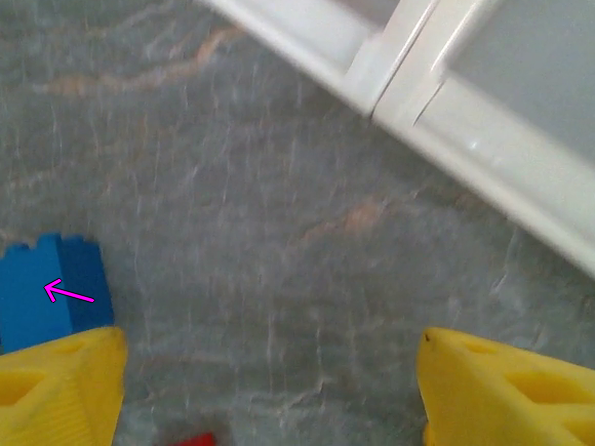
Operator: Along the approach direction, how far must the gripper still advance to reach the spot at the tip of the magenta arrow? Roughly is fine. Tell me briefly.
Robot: Approximately 6 centimeters.
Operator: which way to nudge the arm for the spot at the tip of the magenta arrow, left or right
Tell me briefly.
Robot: Left, judging by the image.
